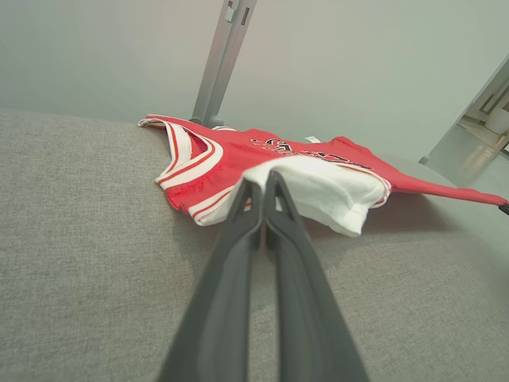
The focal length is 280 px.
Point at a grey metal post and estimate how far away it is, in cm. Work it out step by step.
Position in the image: (224, 41)
Edges: (213, 38), (240, 47)
Size in pixels = √((240 − 213)² + (47 − 38)²) = 28 px
Real size ≈ 6.5 cm
Depth = focal length × real size ÷ size in pixels = 280 × 6.5 ÷ 28 = 65.0 cm
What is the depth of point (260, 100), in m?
0.734
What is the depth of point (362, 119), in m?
0.913
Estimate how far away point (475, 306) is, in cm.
28.0
